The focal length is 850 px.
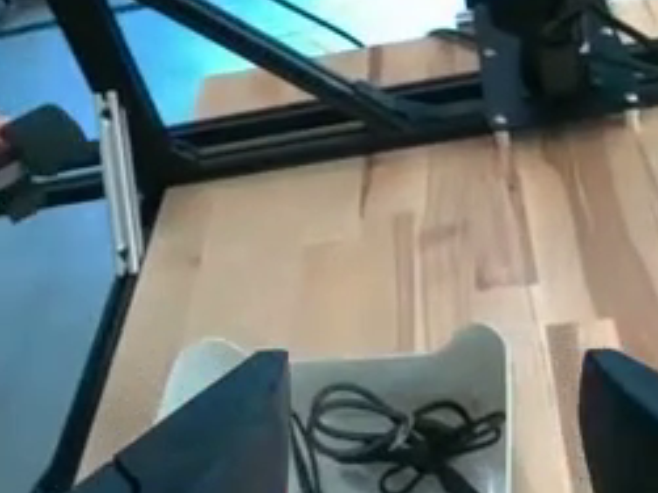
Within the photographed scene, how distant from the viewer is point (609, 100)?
0.699 metres

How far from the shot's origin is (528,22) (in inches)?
26.25

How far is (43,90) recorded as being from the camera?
3.034 meters

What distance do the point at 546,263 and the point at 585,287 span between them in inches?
1.46

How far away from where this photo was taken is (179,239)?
73.4 cm

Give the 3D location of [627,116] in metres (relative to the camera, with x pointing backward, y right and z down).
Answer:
(-0.703, 0.252, -0.109)

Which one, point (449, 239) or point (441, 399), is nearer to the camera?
point (441, 399)

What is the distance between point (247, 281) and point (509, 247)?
0.205 metres

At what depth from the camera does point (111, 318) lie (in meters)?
0.683

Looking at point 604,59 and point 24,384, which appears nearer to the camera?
point 604,59

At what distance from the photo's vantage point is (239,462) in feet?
0.255

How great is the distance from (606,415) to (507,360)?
362mm

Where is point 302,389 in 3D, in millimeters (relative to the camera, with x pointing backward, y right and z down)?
(-516, -15, 86)

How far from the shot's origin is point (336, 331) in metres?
0.610

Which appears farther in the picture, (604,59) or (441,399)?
(604,59)

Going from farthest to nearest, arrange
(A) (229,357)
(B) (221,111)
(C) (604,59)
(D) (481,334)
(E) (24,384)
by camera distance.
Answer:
(E) (24,384), (B) (221,111), (C) (604,59), (A) (229,357), (D) (481,334)

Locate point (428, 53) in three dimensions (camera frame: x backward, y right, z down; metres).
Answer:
(-0.854, 0.102, -0.195)

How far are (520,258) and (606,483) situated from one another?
0.533m

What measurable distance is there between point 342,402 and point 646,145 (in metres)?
0.344

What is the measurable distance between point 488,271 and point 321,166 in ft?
0.703

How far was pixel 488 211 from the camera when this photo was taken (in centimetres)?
66.3

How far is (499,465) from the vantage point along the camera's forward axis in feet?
1.538

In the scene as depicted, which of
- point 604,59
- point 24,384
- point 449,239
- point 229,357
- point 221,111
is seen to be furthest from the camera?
point 24,384
